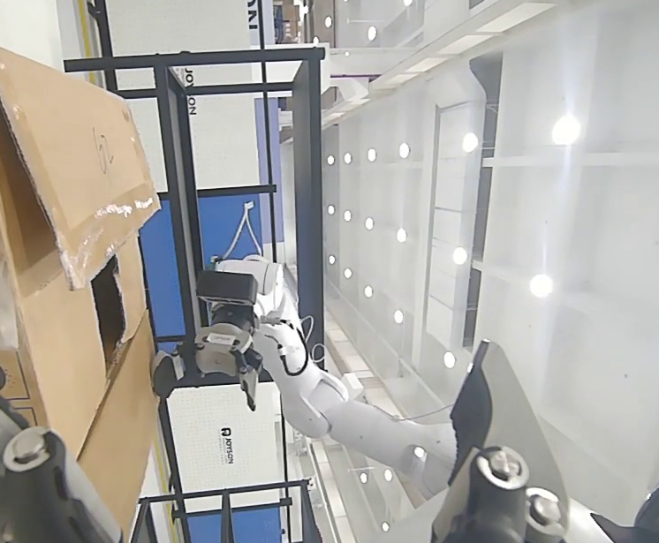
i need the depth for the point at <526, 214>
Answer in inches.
approximately 201.0 inches

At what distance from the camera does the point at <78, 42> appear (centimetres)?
approximately 249.5 centimetres

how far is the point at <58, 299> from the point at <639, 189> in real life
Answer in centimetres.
approximately 515.2 centimetres

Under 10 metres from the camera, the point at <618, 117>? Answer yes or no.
yes

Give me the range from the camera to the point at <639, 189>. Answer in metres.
approximately 4.322 metres

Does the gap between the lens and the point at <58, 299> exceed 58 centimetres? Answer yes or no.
no

